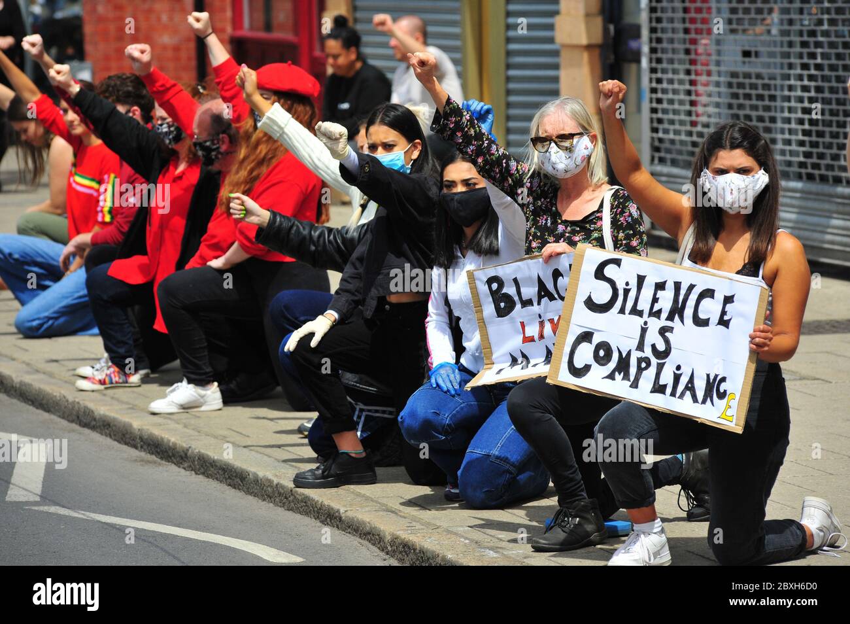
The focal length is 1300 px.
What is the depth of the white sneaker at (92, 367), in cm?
814.1
